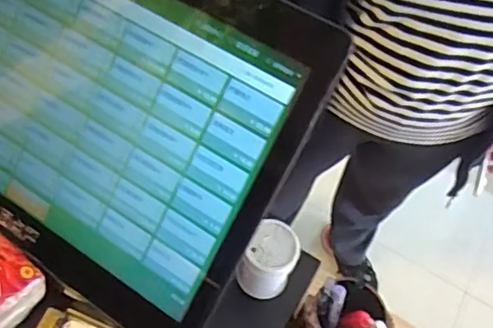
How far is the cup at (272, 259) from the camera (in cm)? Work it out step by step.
Edges: (287, 225), (250, 297)
Physical size ≈ 8.3 cm
Apparent size = √((287 − 250)² + (297 − 225)²) = 81 px
Focal length ≈ 550 px
Distance from the camera = focal length × physical size ÷ apparent size = 550 × 8.3 ÷ 81 = 56.4 cm
